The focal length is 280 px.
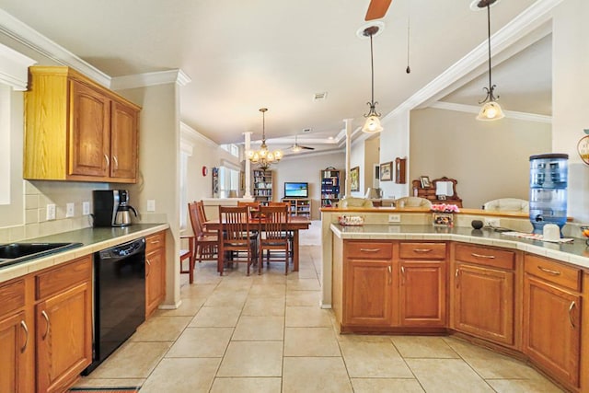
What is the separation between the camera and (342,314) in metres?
2.40

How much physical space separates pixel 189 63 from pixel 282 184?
28.1ft

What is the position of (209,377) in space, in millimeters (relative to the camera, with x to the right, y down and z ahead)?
(-574, 1222, 1858)

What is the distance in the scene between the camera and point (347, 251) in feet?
7.86

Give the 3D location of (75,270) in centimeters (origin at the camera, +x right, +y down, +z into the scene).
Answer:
(-138, 47, 174)

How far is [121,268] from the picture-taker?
2174mm

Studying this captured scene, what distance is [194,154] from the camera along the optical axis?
5.86m

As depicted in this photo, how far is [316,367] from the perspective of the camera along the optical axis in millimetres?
1962

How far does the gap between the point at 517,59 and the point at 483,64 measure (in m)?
0.64

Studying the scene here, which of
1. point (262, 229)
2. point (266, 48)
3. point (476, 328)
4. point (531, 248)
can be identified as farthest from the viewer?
point (262, 229)

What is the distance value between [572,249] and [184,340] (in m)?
2.87

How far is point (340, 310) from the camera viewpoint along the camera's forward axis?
98.0 inches

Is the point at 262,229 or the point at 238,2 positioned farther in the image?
the point at 262,229

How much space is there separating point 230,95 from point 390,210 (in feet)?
8.47

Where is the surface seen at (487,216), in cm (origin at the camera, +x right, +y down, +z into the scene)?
(183, 19, 261)

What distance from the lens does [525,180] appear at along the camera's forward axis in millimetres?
5363

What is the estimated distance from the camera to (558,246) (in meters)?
1.83

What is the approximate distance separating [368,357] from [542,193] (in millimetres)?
1869

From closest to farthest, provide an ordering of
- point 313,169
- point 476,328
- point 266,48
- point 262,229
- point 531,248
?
1. point 531,248
2. point 476,328
3. point 266,48
4. point 262,229
5. point 313,169

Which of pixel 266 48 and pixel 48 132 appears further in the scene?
pixel 266 48

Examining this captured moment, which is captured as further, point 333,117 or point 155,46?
point 333,117

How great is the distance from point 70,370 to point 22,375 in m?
0.36

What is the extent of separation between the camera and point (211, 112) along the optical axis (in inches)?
178
